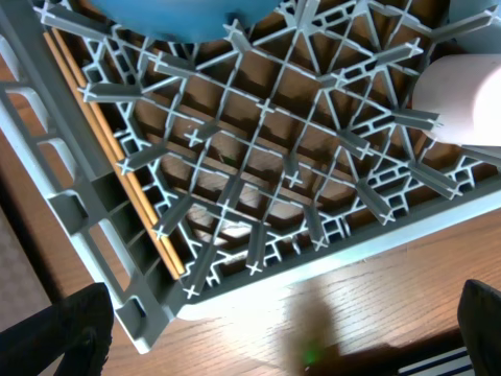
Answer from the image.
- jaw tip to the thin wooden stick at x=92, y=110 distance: 27.5 centimetres
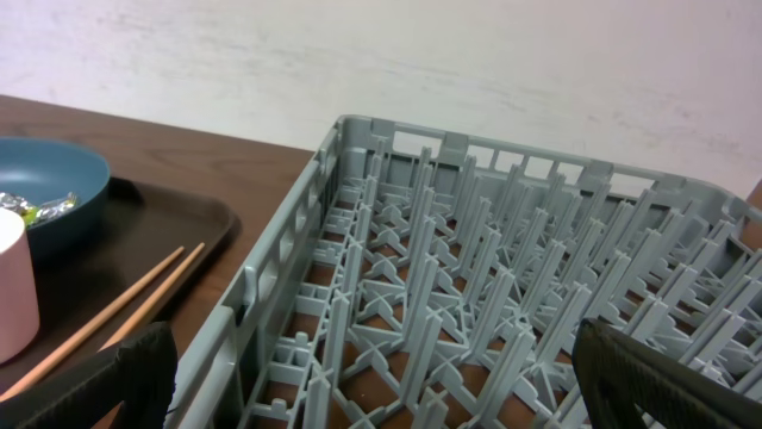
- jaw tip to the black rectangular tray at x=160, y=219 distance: 37.8 centimetres
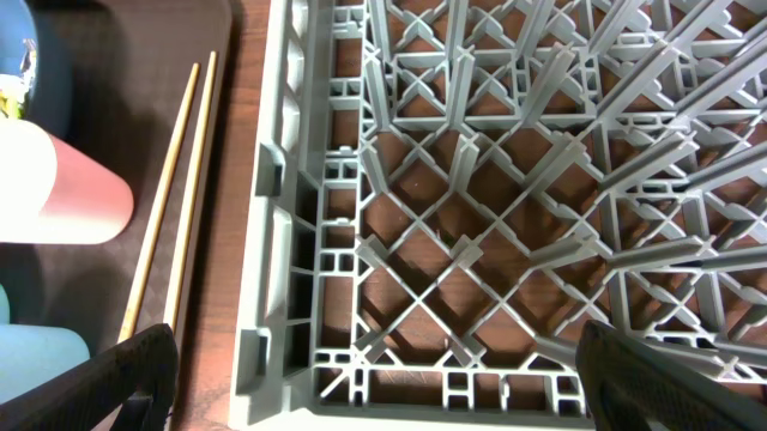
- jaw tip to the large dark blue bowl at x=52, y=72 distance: 34.9 centimetres
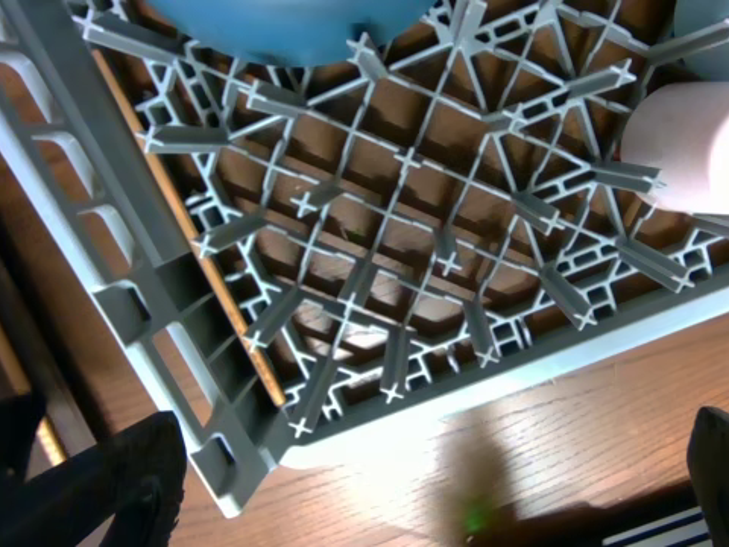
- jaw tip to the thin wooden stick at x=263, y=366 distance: 26.6 centimetres
